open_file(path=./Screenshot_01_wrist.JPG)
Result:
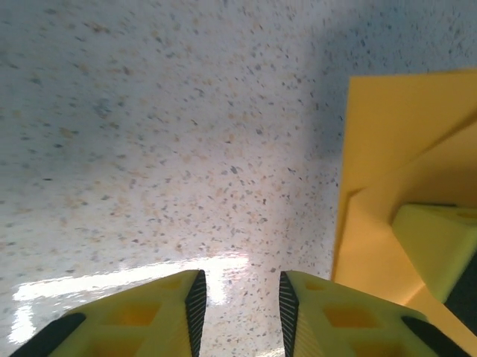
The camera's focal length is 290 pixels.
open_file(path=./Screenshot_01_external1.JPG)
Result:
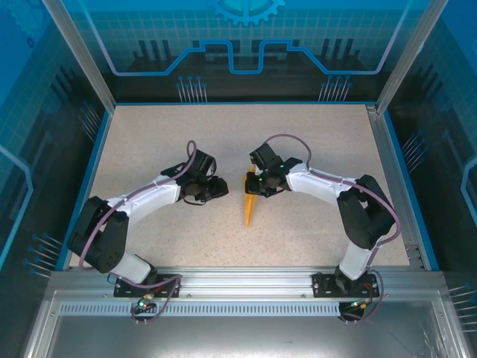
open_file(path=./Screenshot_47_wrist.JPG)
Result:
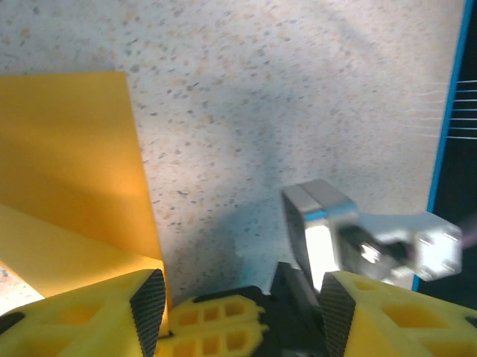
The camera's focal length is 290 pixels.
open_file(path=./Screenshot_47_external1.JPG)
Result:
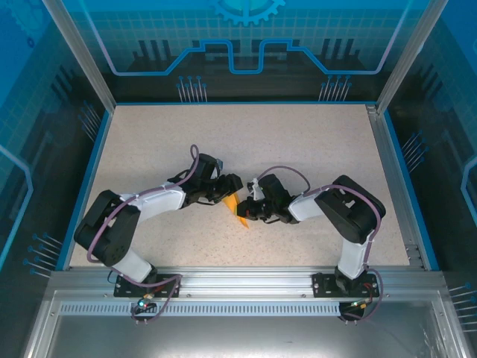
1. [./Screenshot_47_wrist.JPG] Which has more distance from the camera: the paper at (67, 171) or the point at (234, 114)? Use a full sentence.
Of the point at (234, 114) and the paper at (67, 171), the more distant from the viewpoint is the point at (234, 114).
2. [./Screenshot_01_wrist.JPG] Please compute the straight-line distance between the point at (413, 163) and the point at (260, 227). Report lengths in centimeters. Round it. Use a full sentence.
distance from the point at (413, 163) to the point at (260, 227) is roughly 9 centimetres
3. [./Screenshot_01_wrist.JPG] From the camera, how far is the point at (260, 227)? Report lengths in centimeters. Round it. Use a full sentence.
Relative to the camera, the point at (260, 227) sits at a depth of 18 centimetres.
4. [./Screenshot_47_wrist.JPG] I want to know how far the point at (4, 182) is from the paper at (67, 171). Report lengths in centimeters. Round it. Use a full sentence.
Taking depth into account, the point at (4, 182) and the paper at (67, 171) are 2 centimetres apart.
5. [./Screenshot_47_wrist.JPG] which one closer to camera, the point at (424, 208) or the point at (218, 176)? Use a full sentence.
Measured from the camera, the closer of the point at (424, 208) and the point at (218, 176) is the point at (218, 176).
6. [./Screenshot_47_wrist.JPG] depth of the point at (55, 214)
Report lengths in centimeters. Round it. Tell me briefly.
The depth of the point at (55, 214) is 11 centimetres.
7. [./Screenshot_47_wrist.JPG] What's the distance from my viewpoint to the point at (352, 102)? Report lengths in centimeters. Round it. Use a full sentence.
The distance from the camera to the point at (352, 102) comes out to 27 centimetres.
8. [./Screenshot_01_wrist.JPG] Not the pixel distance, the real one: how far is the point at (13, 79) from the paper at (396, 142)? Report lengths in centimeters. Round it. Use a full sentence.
The vector from the point at (13, 79) to the paper at (396, 142) has a length of 16 centimetres.
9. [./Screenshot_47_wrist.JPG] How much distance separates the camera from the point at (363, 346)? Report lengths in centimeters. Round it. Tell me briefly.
The depth of the point at (363, 346) is 6 centimetres.
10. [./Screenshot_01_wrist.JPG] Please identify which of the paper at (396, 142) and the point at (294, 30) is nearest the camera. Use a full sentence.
Of the paper at (396, 142) and the point at (294, 30), nearest the camera position is the paper at (396, 142).
